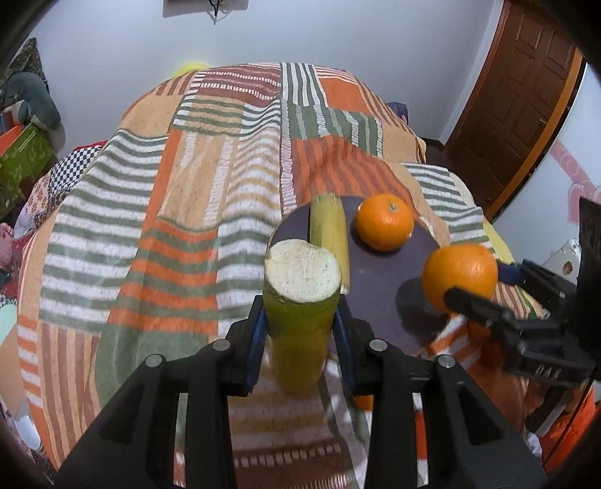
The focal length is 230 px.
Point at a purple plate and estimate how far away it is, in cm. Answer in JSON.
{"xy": [385, 296], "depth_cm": 20.9}
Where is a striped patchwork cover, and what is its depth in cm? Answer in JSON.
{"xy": [147, 260], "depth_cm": 17.3}
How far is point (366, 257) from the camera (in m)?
0.234
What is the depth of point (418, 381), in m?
0.060
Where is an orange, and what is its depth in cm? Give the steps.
Location: (382, 218)
Edge pixels: (364, 200), (404, 243)
Apparent size = sqrt((404 - 364)^2 + (243 - 200)^2) = 59 px
True size ≈ 6.0 cm
Depth = focal length * true size / apparent size = 230 * 6.0 / 59 = 23.4 cm
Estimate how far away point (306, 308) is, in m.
0.082
